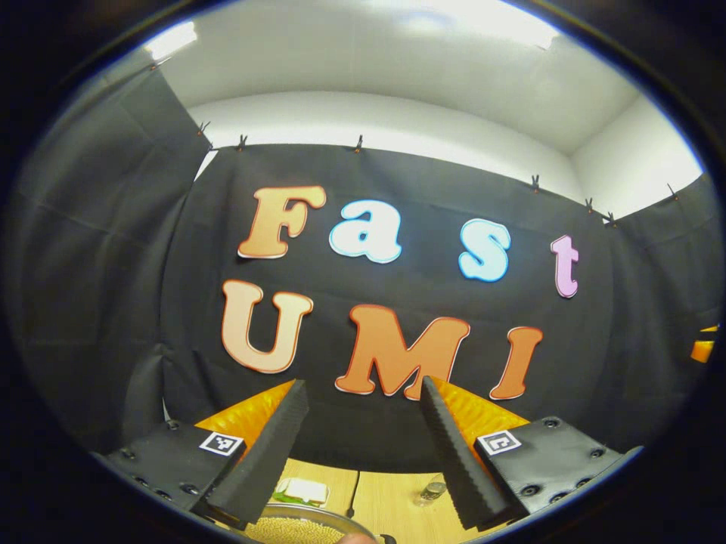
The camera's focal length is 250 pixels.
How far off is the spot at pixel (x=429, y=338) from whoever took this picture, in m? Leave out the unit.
0.550
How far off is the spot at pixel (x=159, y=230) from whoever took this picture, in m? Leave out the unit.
0.613
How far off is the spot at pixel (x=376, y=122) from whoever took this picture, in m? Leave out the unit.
1.239
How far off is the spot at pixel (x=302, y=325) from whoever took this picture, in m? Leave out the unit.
0.586
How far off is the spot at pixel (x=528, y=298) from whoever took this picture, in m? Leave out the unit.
0.578
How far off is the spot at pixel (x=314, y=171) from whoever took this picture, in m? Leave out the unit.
0.750
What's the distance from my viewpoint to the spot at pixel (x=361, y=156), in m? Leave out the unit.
0.763
